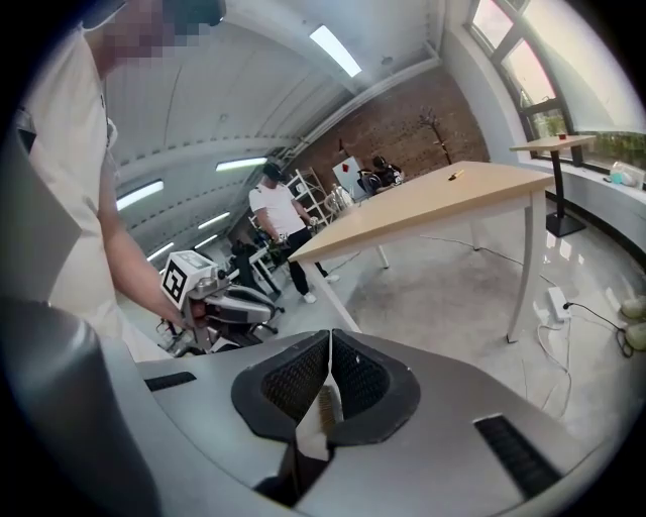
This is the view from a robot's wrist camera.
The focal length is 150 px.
Estimate depth: the spot at (416, 252). (Unit: m) Roughly is fine.
Answer:
Somewhere near 1.4 metres.
How much farther from the viewer is the spot at (229, 202) than the spot at (199, 279), in m? Roughly is fine.
Answer:
The spot at (229, 202) is 4.1 metres farther back.
In this picture, how far from the camera is the spot at (391, 147), in m? Roughly is fine.
Answer:
Roughly 2.5 metres.
Which lies at a shorter distance from the camera: the spot at (208, 189) or the spot at (192, 306)?
Answer:
The spot at (192, 306) sits closer.
how far away is the spot at (416, 252) from the spot at (192, 306)
(Unit: m) Roughly is fine.
Answer:
Somewhere around 1.7 metres.
Could you estimate how far the spot at (404, 150) is from the camera, in m? Roughly is fine.
Answer:
Roughly 2.4 metres.
